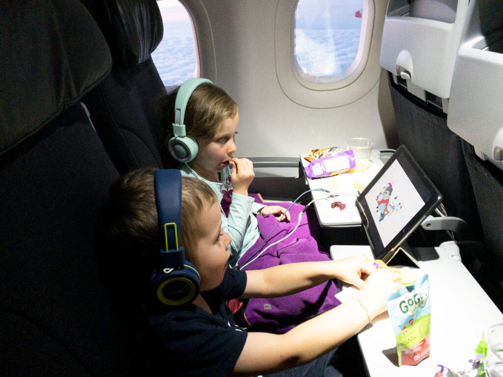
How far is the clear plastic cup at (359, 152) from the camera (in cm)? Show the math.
Edge pixels: (359, 137), (359, 172)
True size ≈ 18.2 cm
Apparent size = 172 - 137 = 35 px
Focal length ≈ 370 px
Distance from the camera = focal length * true size / apparent size = 370 * 18.2 / 35 = 192.4 cm
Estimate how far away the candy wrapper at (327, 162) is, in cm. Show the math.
Edge pixels: (305, 172), (355, 158)
True size ≈ 25.9 cm
Apparent size = sqrt((355 - 305)^2 + (172 - 158)^2) = 52 px
Distance from the camera = focal length * true size / apparent size = 370 * 25.9 / 52 = 184.3 cm
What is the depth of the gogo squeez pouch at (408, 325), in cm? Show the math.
Edge pixels: (407, 283), (411, 365)
True size ≈ 18.0 cm
Apparent size = sqrt((411 - 407)^2 + (365 - 283)^2) = 82 px
Distance from the camera = focal length * true size / apparent size = 370 * 18.0 / 82 = 81.2 cm
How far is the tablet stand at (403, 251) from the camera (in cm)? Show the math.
Edge pixels: (386, 262), (418, 262)
True size ≈ 9.9 cm
Apparent size = 418 - 386 = 32 px
Distance from the camera = focal length * true size / apparent size = 370 * 9.9 / 32 = 114.5 cm
